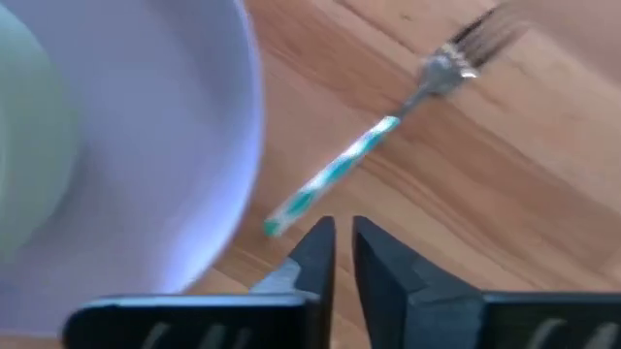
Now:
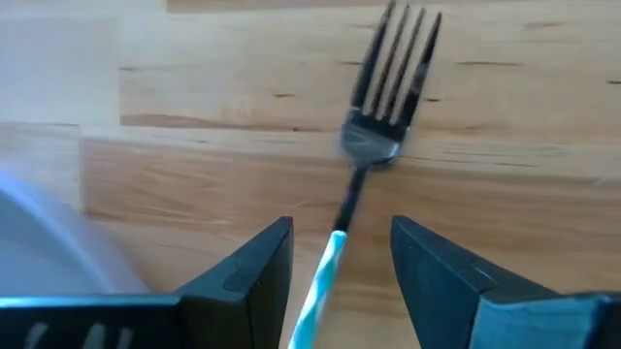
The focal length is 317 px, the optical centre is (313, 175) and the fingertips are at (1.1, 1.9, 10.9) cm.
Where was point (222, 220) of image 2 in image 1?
[315, 72]
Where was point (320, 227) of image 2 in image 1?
[378, 110]
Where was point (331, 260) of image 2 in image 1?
[379, 133]
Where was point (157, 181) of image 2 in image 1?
[286, 21]
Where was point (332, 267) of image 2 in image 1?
[376, 138]
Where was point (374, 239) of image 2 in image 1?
[407, 137]
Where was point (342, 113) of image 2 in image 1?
[433, 47]
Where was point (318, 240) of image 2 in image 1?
[372, 117]
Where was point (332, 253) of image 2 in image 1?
[383, 129]
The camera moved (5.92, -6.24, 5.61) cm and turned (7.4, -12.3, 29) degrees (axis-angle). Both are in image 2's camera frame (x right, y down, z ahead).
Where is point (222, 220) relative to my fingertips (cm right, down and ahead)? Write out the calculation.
In image 1: (315, 72)
Lens distortion: small
With the camera's turn undone = (315, 72) rotated by (-7.4, 12.3, -29) degrees = (341, 108)
Disparity in x = 341 - 222 = 119 px
Pixels from centre = 341 - 313 = 28 px
Depth = (focal length * move right - pixels from centre * move ahead) / disparity = (317 * 5.92 - 28 * 5.61) / 119 = (1876.64 - 157.08) / 119 = 1719.56 / 119 = 14.5 cm
Right of the camera = (x - centre x) * depth / focal length = (222 - 313) * 14.5 / 317 = -4.2 cm
Down from the camera = (y - centre y) * depth / focal length = (220 - 175) * 14.5 / 317 = 2.1 cm
Offset = (right, down, depth) - fingertips = (-4.2, 2.1, 14.5) - (1.1, 1.9, 10.9) = (-5.3, 0.2, 3.6) cm
Between the fingers? no
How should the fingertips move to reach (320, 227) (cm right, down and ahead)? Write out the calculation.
In image 1: (378, 110)
Lens distortion: small
With the camera's turn undone = (378, 110) rotated by (-7.4, 12.3, -29) degrees = (416, 107)
Disparity in y = 107 - 227 = -120 px
Pixels from centre = 107 - 175 = -68 px
Depth = (focal length * move down - pixels from centre * move ahead) / disparity = (317 * (-6.24) - (-68) * 5.61) / (-120) = (-1978.08 - (-381.48)) / (-120) = -1596.6 / (-120) = 13.3 cm
Right of the camera = (x - centre x) * depth / focal length = (320 - 313) * 13.3 / 317 = 0.3 cm
Down from the camera = (y - centre y) * depth / focal length = (227 - 175) * 13.3 / 317 = 2.2 cm
Offset = (right, down, depth) - fingertips = (0.3, 2.2, 13.3) - (1.1, 1.9, 10.9) = (-0.8, 0.3, 2.4) cm
Between the fingers? no
